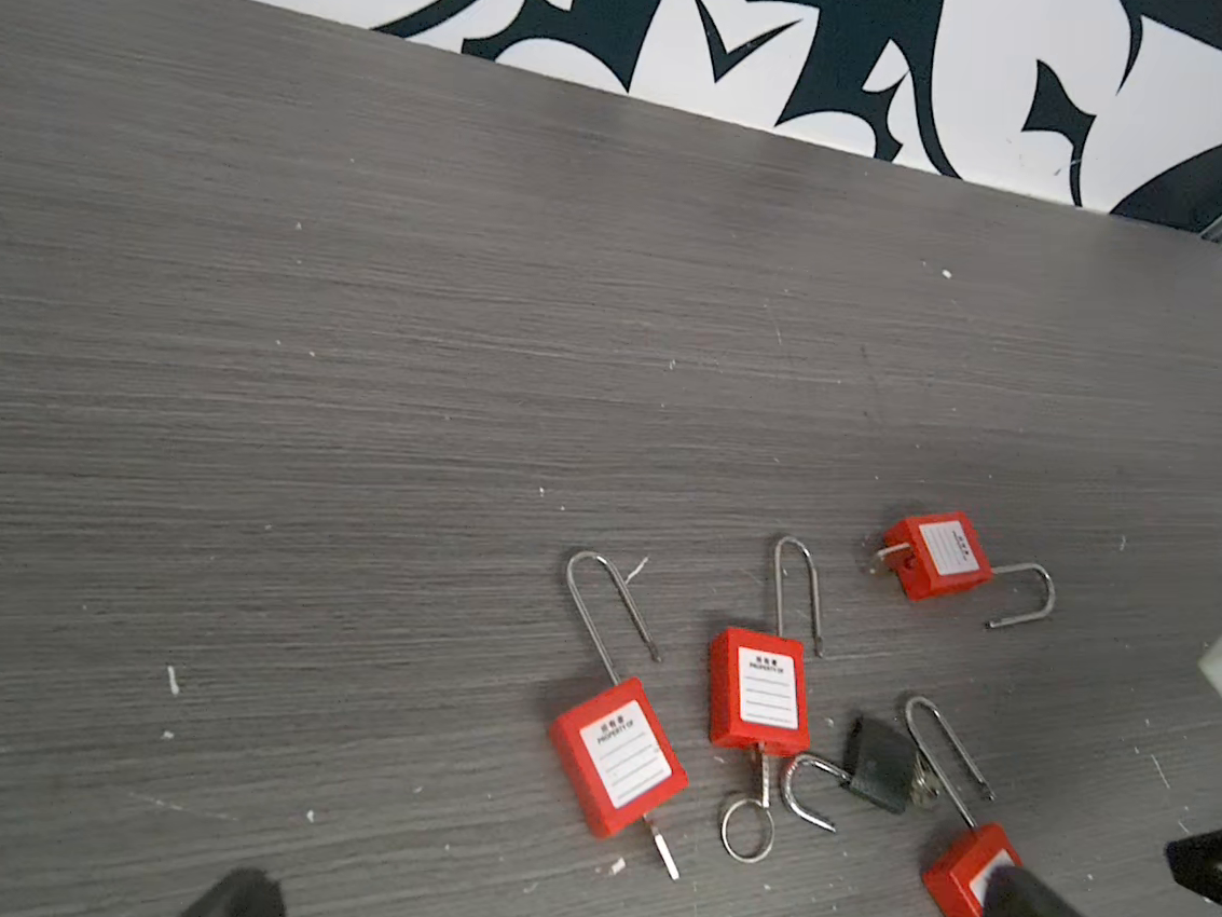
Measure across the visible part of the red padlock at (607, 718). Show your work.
Real size ≈ 4.2 cm
Edges: (550, 731), (652, 709)
Size in pixels = sqrt((652 - 550)^2 + (731 - 709)^2) = 104 px
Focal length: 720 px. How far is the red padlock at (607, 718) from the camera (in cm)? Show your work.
Depth = focal length * real size / size in pixels = 720 * 4.2 / 104 = 29.1 cm
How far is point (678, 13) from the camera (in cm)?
49.3
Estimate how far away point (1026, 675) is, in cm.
39.5
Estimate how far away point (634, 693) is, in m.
0.30
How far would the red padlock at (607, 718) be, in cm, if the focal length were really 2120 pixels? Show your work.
Depth = focal length * real size / size in pixels = 2120 * 4.2 / 104 = 85.6 cm
